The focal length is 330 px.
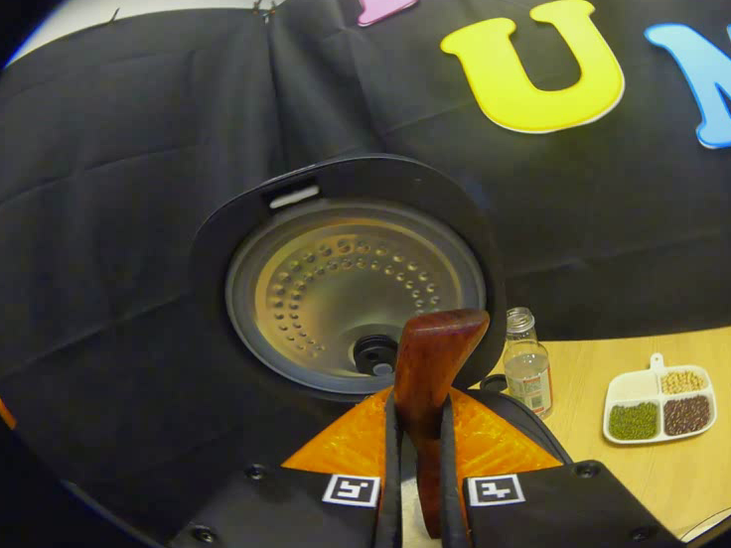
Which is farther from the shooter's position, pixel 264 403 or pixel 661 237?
pixel 264 403

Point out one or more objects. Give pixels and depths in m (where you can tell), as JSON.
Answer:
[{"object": "small clear bottle", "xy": [527, 369]}, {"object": "brown spoon handle", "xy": [433, 357], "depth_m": 0.101}]

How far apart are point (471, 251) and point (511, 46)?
564mm

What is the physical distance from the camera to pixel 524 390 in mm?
374

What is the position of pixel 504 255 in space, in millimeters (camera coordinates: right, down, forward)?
(268, -39, 579)

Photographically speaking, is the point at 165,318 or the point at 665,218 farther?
the point at 165,318

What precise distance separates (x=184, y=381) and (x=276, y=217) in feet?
2.095

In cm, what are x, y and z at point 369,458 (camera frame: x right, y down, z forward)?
(-0.1, 6.5, 8.5)

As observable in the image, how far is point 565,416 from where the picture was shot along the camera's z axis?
1.155ft

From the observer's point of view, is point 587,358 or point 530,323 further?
point 587,358

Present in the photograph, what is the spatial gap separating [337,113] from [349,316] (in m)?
0.674

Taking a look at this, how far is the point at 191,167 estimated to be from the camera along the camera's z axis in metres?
0.673

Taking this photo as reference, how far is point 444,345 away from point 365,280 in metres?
0.119

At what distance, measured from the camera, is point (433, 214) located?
18.0 cm

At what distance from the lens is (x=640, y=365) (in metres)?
0.348

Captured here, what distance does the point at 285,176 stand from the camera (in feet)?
0.560

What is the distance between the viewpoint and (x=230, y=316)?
21.7cm

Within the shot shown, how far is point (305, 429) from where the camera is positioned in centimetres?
75.4
